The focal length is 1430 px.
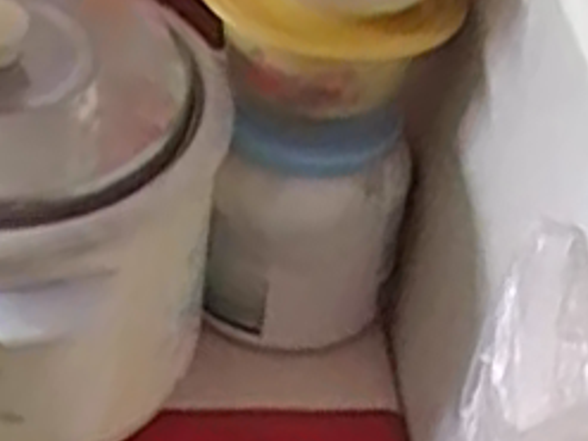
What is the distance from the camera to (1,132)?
0.69 metres

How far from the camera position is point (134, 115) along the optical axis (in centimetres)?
73.5

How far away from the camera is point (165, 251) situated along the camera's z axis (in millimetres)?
698

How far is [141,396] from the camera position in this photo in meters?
0.75

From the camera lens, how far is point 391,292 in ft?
2.77

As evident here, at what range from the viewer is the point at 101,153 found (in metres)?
0.75

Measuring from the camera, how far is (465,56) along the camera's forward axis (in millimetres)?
727

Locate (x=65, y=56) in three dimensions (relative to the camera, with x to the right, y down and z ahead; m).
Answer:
(-0.111, -0.080, 0.700)

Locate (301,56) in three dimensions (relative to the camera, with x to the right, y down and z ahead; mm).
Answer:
(4, -83, 723)

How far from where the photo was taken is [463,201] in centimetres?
73.4

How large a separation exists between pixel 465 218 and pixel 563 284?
15.6cm

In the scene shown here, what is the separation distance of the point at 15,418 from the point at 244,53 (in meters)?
0.22

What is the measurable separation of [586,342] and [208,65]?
256 mm

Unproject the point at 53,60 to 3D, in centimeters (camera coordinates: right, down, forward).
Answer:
(-11.8, -7.8, 70.4)

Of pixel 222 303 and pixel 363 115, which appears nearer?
pixel 363 115

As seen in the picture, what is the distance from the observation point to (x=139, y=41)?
2.462ft

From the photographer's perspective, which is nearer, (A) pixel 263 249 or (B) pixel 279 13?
(B) pixel 279 13

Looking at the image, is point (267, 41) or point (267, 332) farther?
point (267, 332)

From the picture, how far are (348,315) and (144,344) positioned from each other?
0.14 m

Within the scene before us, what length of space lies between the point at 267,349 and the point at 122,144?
6.40 inches

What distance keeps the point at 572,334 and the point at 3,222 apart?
257 mm
